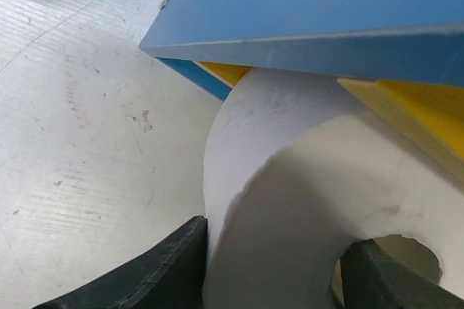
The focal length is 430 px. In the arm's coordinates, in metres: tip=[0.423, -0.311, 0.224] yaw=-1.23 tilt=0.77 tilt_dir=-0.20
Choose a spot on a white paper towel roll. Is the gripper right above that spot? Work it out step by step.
White paper towel roll: at (320, 182)
Spot straight below the gripper: (275, 227)
Gap right in the picture ≈ -0.004 m
Gap up in the picture ≈ 0.026 m
Picture right, in the arm's axes = (cos(yaw), sin(yaw)) = (cos(-1.23), sin(-1.23)) = (0.334, -0.942)
Picture up, in the arm's axes = (-sin(yaw), cos(yaw)) = (0.942, 0.334)
Move = gap right × picture right + gap up × picture up = -0.004 × (0.334, -0.942) + 0.026 × (0.942, 0.334) = (0.023, 0.012) m
Target = tip + move = (0.423, -0.311) + (0.023, 0.012) = (0.446, -0.299) m
Length of the move = √(0.023² + 0.012²) = 0.026 m
Lined up (within 0.02 m)? 0.026 ≥ 0.02, so no
